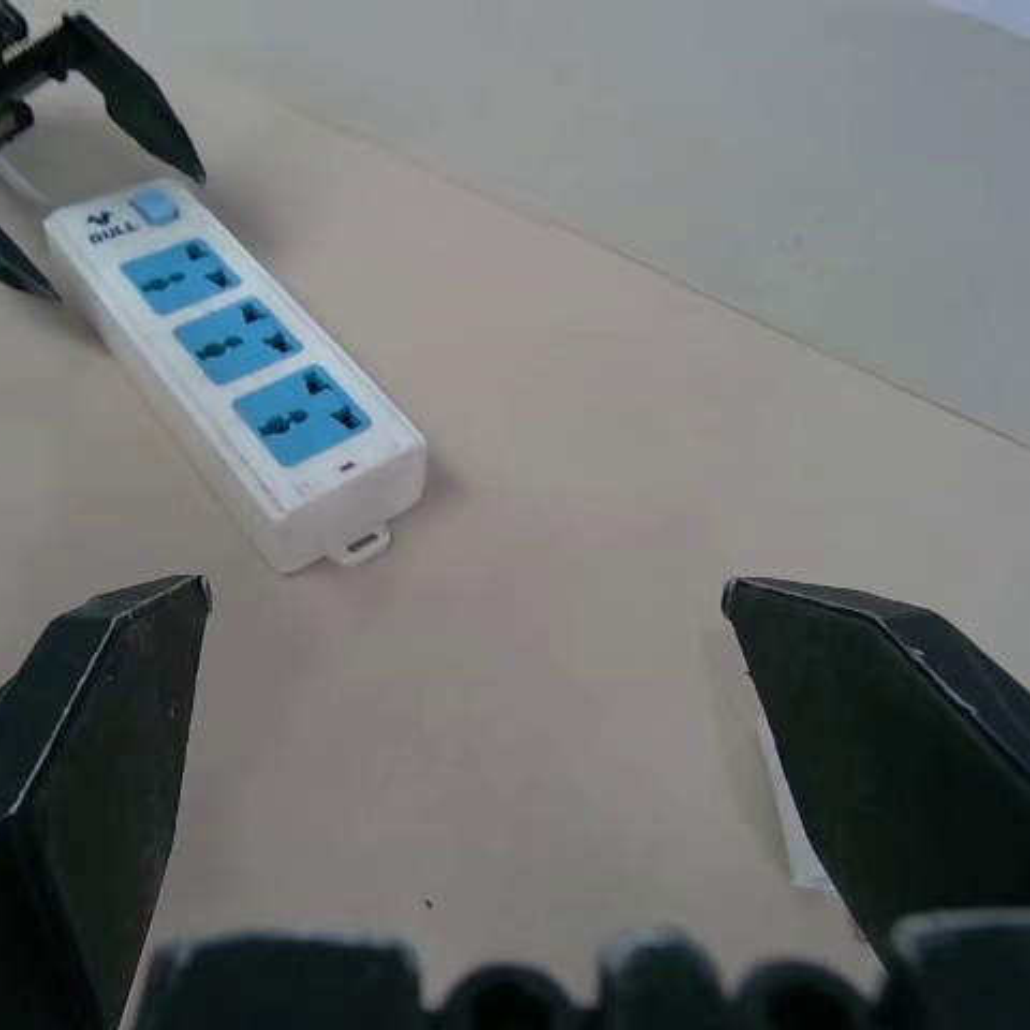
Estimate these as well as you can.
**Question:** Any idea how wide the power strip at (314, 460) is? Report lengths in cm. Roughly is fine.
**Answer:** I'd estimate 6 cm.

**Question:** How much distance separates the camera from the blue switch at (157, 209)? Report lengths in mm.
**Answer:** Its depth is about 320 mm.

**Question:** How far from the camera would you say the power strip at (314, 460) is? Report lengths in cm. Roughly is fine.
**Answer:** It's 26 cm away.

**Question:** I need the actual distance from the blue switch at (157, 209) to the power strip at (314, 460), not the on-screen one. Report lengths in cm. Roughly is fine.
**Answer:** That's roughly 14 cm.

